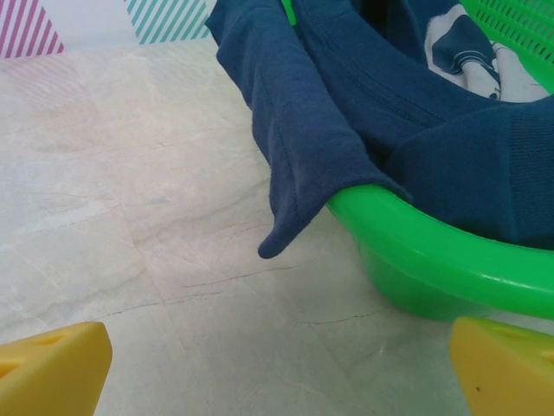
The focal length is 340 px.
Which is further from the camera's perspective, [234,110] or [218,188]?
[234,110]

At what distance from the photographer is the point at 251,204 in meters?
0.22

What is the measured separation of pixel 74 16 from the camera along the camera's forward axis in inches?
14.75

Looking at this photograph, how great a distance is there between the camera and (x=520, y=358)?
6.7cm

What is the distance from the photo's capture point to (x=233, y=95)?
1.002 feet

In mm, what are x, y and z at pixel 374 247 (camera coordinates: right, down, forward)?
(25, 10, 85)

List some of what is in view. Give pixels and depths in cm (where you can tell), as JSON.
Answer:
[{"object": "navy t-shirt", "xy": [346, 113]}, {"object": "green basket", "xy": [433, 256], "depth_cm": 7.7}]

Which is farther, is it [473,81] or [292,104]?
[473,81]

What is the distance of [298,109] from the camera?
111 millimetres

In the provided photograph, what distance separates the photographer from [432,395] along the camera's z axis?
0.14 metres

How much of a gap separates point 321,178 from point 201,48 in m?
0.34

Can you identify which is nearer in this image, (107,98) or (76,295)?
(76,295)

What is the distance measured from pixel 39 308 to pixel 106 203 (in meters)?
0.08

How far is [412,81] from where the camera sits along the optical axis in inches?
6.14

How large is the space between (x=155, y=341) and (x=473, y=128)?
165 mm

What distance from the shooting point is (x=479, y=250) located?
3.04 inches

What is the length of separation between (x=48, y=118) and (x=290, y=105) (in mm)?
285

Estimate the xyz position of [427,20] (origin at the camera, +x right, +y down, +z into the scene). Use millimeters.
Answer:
(137, -168, 299)
